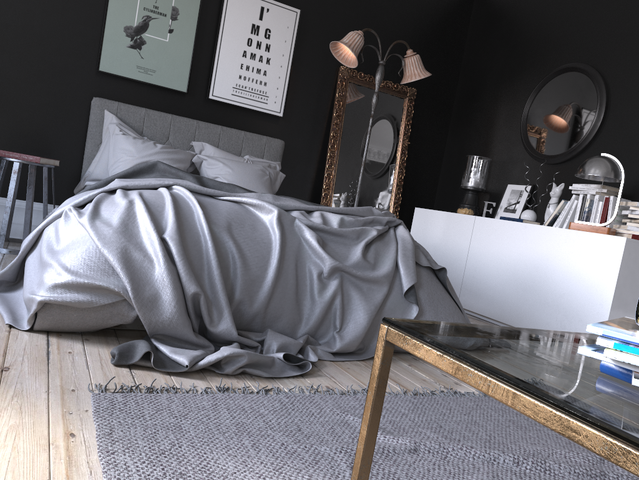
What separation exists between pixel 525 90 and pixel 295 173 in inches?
96.8

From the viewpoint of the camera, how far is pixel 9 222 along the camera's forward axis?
174 inches

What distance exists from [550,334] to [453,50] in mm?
5931

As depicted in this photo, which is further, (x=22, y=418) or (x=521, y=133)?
(x=521, y=133)

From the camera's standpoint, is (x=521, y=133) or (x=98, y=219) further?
(x=521, y=133)

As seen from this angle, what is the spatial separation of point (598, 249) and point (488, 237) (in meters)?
1.07

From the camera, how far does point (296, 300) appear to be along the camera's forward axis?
9.09 ft

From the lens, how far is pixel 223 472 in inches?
57.0

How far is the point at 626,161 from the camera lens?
177 inches

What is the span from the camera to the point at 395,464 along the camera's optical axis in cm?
168

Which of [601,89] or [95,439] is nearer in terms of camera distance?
[95,439]

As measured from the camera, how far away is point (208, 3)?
511cm

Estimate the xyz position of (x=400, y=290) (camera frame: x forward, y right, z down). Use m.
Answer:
(3.02, 0.44, 0.22)

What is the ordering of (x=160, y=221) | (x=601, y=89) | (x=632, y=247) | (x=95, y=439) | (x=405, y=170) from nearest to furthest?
(x=95, y=439) < (x=160, y=221) < (x=632, y=247) < (x=601, y=89) < (x=405, y=170)

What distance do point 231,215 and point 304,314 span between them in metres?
0.62

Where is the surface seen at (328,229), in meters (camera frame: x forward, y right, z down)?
(2.97, 0.05, -0.11)

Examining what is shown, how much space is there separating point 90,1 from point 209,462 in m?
4.48

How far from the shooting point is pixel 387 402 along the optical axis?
222 centimetres

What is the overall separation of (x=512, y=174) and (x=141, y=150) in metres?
3.55

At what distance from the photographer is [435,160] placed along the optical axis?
6511mm

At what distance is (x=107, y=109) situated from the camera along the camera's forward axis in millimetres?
4727

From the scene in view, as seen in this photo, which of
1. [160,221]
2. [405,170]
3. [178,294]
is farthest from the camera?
[405,170]

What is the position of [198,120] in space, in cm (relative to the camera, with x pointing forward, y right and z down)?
(524, -114, -124)
